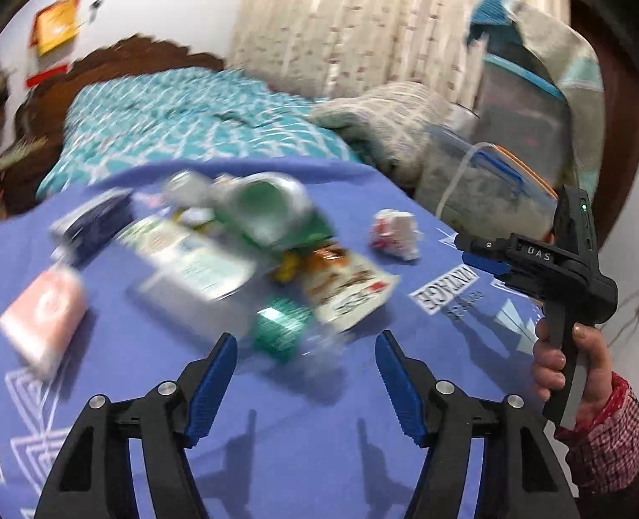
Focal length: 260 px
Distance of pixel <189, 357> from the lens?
16.5 cm
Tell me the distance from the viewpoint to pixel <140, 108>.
94.2 cm
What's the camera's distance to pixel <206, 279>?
15.1 cm
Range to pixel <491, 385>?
20.1 cm
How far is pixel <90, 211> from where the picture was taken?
20.4 cm
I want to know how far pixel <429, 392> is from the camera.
6.9 cm
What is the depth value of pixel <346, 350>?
20.6 cm
